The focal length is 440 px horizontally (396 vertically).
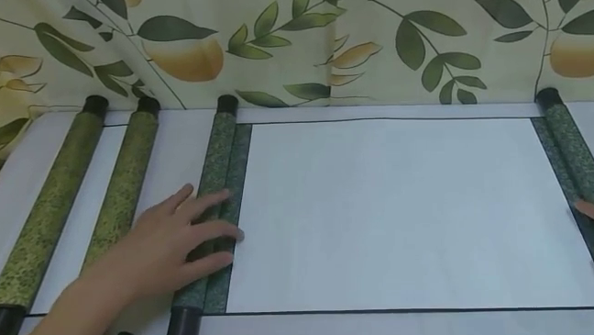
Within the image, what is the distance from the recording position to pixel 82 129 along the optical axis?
662mm

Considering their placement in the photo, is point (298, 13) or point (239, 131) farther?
point (239, 131)

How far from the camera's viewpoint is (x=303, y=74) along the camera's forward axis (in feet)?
2.056

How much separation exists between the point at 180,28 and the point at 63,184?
0.270m

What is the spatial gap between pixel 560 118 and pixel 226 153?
47.3cm

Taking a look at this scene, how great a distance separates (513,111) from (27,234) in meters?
0.676

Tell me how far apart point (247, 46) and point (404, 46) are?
215 mm

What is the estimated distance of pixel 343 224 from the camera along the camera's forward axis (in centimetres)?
55.2

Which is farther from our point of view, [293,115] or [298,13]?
[293,115]

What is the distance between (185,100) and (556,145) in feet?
1.819

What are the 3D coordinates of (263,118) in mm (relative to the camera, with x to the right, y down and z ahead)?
(-50, -86, 681)

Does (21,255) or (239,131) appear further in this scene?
(239,131)

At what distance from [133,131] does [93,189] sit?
0.099 metres

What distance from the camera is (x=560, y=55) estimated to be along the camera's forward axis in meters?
0.561

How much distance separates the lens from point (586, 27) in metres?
0.518

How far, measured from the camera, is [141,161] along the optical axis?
24.66 inches

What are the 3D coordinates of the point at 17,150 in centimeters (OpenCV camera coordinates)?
(-40.9, -3.2, 69.1)

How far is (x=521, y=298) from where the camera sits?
47.9 centimetres

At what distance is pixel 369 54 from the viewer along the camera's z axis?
58.7cm

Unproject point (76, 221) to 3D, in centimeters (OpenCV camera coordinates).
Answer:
(-27.3, 7.1, 59.0)

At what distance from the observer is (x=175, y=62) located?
0.623 metres
